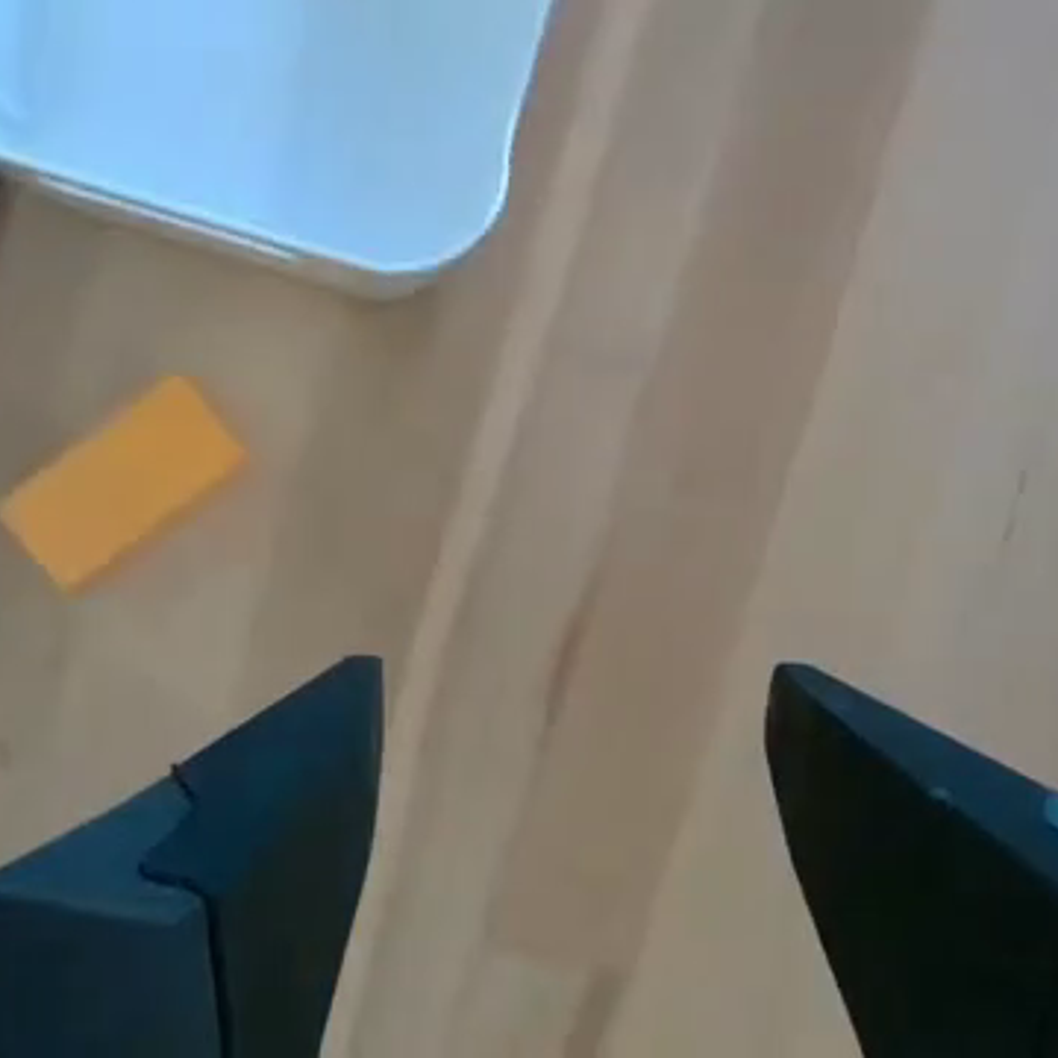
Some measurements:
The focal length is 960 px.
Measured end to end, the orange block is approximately 65 millimeters.
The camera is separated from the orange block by 268 millimeters.
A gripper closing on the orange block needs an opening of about 31 millimeters.
